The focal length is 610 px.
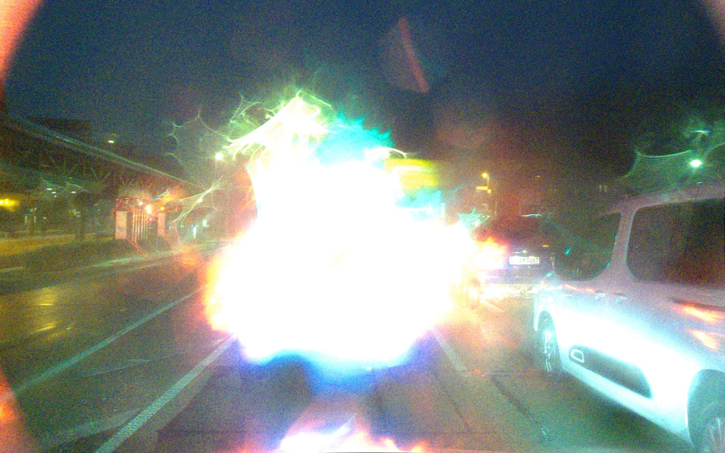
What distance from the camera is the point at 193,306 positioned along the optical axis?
11154 mm

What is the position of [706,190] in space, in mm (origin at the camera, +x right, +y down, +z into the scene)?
(2072, -190, 3736)

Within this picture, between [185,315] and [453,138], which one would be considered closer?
[185,315]

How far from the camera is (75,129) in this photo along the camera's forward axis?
1258 inches

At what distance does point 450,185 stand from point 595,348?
4517 centimetres

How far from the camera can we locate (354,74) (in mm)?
5456

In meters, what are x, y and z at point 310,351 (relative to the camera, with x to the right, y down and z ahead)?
(-0.51, 1.08, 5.36)

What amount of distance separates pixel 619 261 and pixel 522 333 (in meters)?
4.27

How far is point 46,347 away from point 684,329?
22.9 feet

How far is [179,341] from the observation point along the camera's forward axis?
7.98m

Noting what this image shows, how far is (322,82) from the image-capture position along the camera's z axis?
5400 millimetres

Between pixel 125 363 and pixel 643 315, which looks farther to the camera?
pixel 125 363

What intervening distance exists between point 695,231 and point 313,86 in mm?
3152

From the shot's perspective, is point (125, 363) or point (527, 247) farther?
point (527, 247)

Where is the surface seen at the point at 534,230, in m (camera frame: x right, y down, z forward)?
(2.89, 0.13, 10.60)

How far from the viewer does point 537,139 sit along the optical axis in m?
37.9

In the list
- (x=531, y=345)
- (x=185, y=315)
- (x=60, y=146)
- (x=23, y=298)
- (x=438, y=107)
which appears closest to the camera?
(x=531, y=345)

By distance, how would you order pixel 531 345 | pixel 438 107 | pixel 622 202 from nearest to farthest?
pixel 622 202
pixel 531 345
pixel 438 107

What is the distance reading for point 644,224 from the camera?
4.52m

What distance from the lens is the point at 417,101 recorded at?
161 ft

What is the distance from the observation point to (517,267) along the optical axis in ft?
34.9

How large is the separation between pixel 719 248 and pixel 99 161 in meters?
33.0

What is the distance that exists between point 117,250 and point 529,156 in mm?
24392
